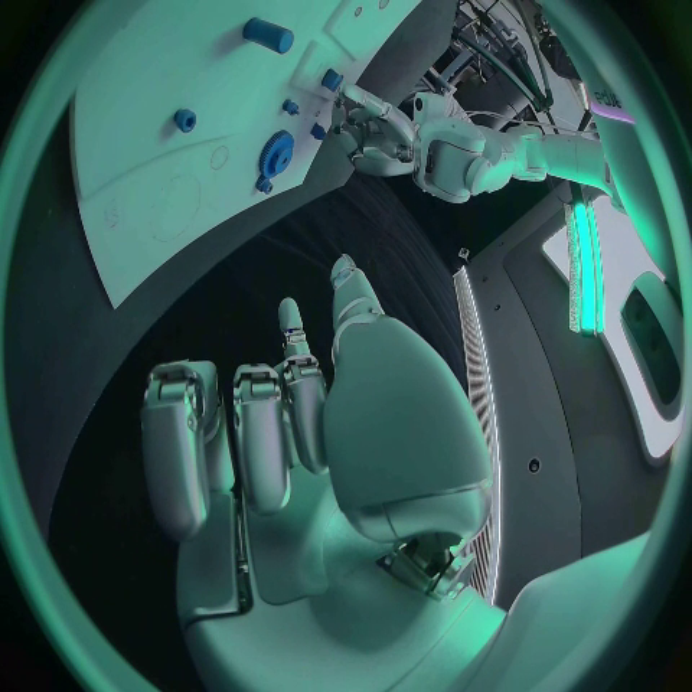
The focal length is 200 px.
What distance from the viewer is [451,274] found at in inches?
108.85

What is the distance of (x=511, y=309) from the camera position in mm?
1520

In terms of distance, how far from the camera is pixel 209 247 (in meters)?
0.25

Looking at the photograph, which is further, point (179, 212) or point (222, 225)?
point (222, 225)

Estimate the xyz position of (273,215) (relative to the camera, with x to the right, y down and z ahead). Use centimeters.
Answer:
(-15.0, -23.4, 38.3)

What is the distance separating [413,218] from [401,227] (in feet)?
3.01

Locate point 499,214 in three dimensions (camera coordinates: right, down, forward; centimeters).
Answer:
(240.6, -160.2, 209.2)

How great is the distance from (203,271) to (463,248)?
10.931 feet

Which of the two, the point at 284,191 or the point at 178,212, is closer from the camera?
the point at 178,212

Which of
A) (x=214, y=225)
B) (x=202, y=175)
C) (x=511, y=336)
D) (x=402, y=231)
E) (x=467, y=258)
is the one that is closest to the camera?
(x=202, y=175)

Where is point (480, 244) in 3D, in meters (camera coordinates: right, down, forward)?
(2.199, -1.279, 2.420)

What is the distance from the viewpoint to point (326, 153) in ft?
1.23

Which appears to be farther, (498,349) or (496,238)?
(496,238)

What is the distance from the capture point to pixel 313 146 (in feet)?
0.96

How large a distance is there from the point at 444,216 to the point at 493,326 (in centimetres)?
161.3

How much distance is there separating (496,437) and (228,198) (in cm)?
170.2

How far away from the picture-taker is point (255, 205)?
296 millimetres

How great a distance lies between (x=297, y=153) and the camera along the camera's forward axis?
0.887ft

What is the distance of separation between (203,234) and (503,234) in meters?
3.53

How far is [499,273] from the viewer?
1.91m

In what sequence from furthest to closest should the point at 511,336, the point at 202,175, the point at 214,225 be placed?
the point at 511,336
the point at 214,225
the point at 202,175

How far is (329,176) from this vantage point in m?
0.51

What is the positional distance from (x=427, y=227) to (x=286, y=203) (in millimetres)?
2888
